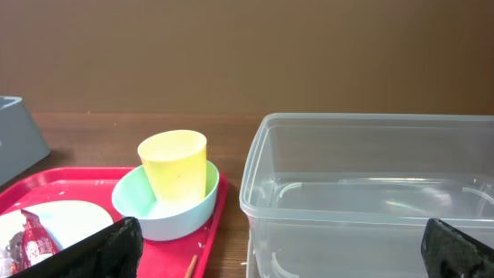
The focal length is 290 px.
Does nudging the yellow cup seen at (x=171, y=152) on its right side, as the camera sees it, move it closer or farther, relative to the small red foil wrapper seen at (x=39, y=247)?
Closer.
To give the small red foil wrapper seen at (x=39, y=247) more sideways clearance from the yellow cup seen at (x=171, y=152), which way should the small red foil wrapper seen at (x=39, y=247) be slid in the image, left or right?
Left.
